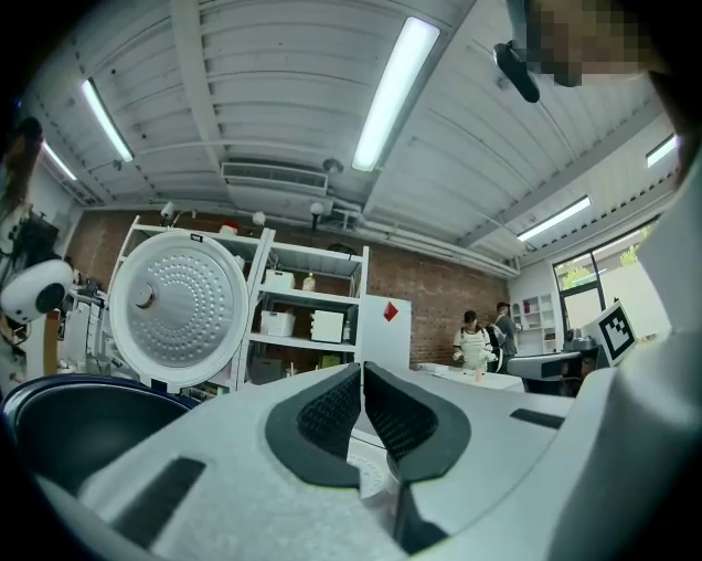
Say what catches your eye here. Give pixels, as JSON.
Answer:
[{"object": "lid", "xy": [179, 308]}]

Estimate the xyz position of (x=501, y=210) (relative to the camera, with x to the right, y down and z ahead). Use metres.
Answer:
(2.155, -1.014, 1.778)

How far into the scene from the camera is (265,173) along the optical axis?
1.521 meters

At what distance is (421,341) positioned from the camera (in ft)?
7.097

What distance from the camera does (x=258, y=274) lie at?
1344mm

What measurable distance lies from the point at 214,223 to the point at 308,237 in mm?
1419

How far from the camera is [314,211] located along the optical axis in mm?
1708

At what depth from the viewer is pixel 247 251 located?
1.576 m

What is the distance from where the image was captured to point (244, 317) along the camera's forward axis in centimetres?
24.8

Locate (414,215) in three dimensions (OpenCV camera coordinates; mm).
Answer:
(943, -968, 2297)

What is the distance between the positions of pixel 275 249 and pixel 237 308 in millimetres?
1388

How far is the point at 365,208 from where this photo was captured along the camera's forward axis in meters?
2.015

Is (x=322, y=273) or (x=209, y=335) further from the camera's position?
(x=322, y=273)

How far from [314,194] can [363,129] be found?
979 mm

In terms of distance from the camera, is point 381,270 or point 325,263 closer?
point 325,263

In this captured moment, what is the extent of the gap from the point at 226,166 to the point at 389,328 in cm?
242.1

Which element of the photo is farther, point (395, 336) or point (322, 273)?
point (322, 273)

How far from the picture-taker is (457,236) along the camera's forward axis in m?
2.600
